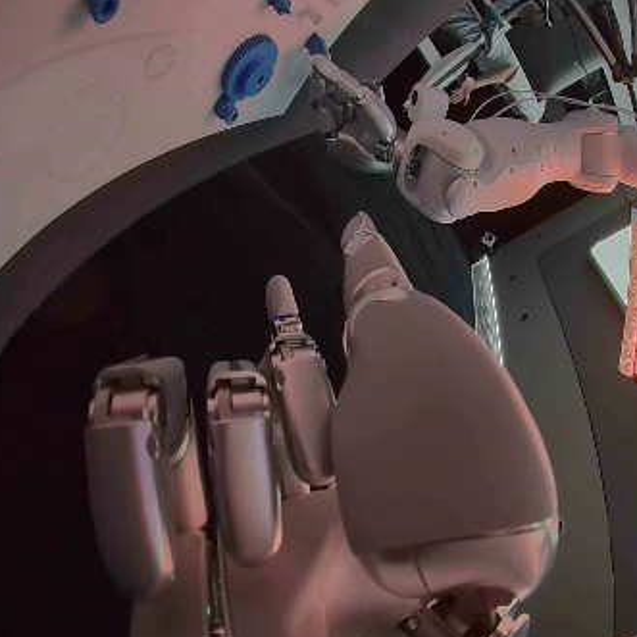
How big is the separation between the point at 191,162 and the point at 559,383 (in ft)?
6.385

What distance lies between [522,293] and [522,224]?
92.7 centimetres

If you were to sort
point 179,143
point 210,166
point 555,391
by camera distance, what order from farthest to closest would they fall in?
point 555,391 → point 210,166 → point 179,143

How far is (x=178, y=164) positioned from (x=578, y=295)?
239.6 cm

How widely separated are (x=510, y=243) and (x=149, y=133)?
3.235 metres

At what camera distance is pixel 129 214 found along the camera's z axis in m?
0.245

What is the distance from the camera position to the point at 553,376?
4.016 feet

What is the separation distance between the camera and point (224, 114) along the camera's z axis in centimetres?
22.8

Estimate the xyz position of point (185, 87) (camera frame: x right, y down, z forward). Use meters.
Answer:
(-0.114, -0.154, 0.172)

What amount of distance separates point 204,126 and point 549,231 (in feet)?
10.176

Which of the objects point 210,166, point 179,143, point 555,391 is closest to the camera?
point 179,143

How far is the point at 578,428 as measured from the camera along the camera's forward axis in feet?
3.033

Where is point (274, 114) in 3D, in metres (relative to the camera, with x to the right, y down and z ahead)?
(-0.072, -0.247, 0.349)

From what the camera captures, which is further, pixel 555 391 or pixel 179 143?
pixel 555 391

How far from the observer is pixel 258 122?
1.128 feet

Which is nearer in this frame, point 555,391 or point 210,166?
point 210,166

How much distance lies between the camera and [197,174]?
1.046 feet

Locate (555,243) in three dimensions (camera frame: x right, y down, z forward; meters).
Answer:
(2.279, -0.635, 1.819)

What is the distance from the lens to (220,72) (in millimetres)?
189

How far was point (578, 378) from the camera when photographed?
1.066 m

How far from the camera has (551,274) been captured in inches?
66.09

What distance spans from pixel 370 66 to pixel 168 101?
46.6 cm
